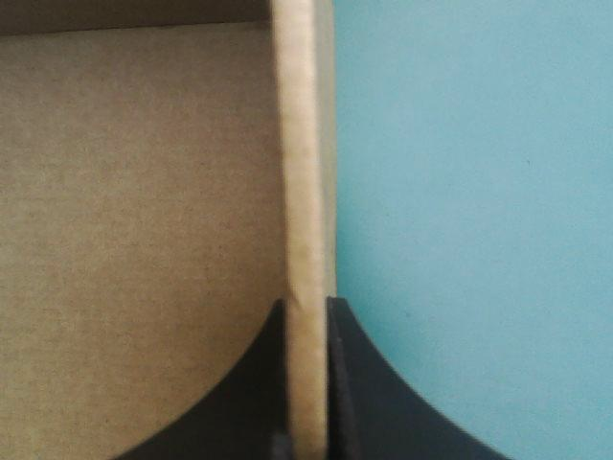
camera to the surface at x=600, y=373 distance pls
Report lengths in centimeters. Depth: 25.8 centimeters.
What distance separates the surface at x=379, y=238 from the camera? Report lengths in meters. It's about 0.281 meters away.
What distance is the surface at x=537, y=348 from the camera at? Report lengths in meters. About 0.264 meters from the camera.
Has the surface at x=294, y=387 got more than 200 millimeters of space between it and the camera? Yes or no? no
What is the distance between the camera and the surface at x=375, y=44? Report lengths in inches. 11.5 inches or so.
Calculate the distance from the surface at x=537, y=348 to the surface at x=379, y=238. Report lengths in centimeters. 10.5 centimeters or so.
